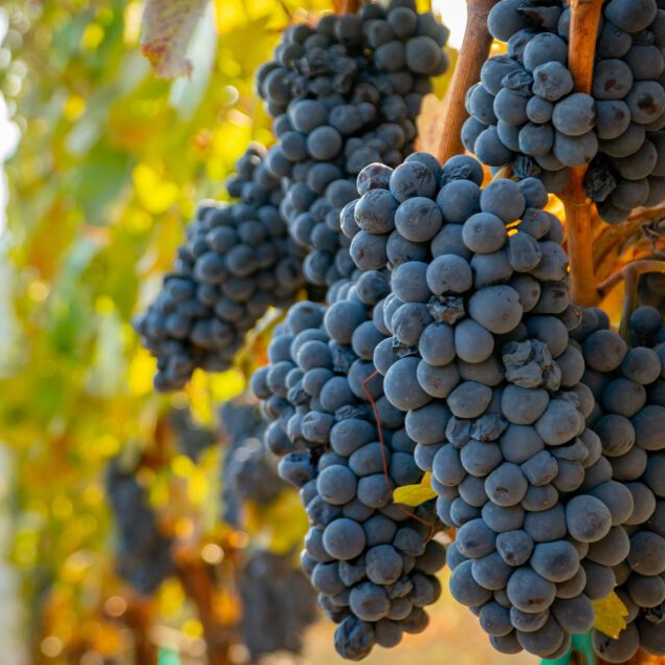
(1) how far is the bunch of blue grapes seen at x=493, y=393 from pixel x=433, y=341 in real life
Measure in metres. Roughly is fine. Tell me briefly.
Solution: Best guess: 0.03 m.
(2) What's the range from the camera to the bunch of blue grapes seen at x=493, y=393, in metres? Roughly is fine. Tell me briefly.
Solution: Its depth is about 0.41 m.
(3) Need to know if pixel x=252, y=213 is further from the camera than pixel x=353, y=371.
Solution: Yes
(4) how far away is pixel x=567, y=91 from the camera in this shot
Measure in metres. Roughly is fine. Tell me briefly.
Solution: 0.41 m, roughly.
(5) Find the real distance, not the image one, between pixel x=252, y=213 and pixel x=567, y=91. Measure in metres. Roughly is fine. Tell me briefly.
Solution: About 0.22 m.
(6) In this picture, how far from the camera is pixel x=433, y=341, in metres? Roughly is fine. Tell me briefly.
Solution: Around 0.40 m.
